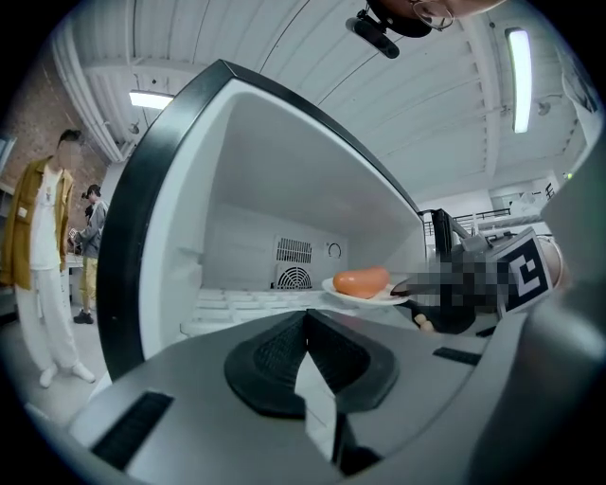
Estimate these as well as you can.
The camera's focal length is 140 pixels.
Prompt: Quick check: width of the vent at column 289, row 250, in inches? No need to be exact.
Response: About 2 in.

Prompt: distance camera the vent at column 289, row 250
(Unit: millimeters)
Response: Roughly 295 mm.

